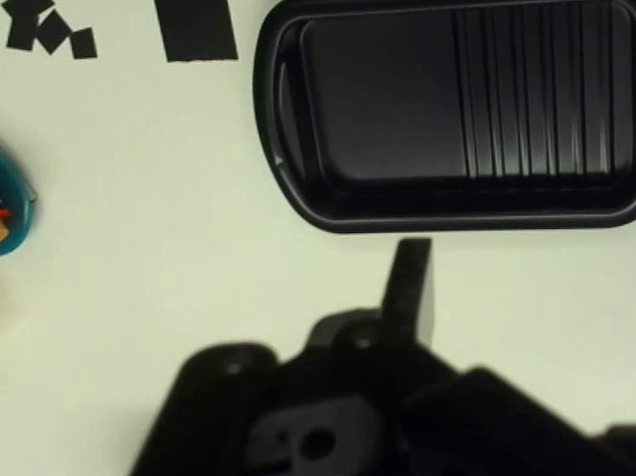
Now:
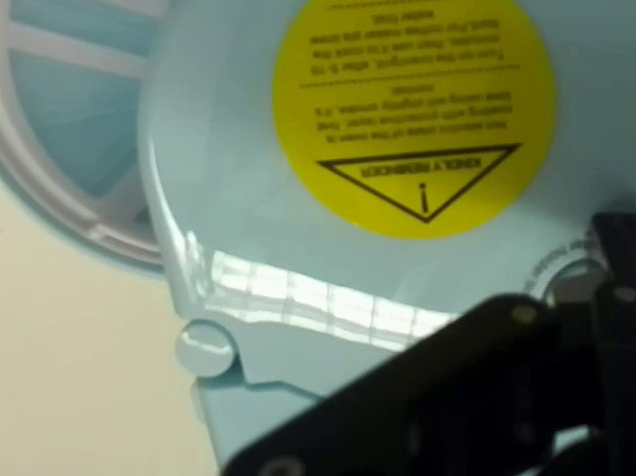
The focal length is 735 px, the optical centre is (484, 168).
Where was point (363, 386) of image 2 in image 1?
on the gripper
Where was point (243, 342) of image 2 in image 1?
out of view
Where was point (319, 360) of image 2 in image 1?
out of view
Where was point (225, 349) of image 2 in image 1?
out of view
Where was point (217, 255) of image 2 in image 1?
out of view
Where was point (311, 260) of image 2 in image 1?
out of view
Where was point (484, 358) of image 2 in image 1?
on the gripper
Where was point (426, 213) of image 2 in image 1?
out of view
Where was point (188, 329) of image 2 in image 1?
out of view
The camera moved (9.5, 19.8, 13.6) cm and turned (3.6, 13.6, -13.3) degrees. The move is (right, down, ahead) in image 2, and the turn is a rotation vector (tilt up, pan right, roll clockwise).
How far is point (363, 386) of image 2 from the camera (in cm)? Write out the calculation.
Same point in image 1: it moves with the camera, so can't triangulate
Depth ~ 10.3 cm
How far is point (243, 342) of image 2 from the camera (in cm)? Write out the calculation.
Same point in image 1: out of view, so can't triangulate
Depth ~ 18.2 cm
